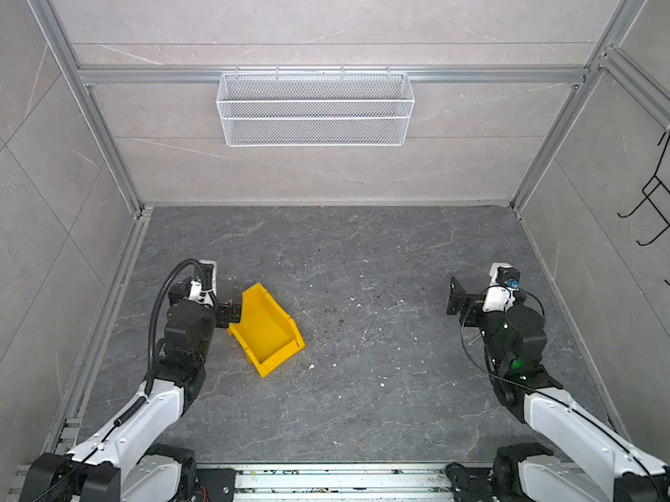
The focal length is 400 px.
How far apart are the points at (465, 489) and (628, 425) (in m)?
0.425
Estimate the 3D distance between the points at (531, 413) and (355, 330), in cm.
42.9
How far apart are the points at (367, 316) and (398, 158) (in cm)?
46.7
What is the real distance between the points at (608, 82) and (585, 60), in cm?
7.3
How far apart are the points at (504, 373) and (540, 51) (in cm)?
73.0
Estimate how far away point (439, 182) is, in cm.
121.7
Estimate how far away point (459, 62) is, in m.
0.936
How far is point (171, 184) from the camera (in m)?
1.218
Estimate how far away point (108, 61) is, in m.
0.923
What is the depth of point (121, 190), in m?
1.185
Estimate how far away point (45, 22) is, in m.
0.831
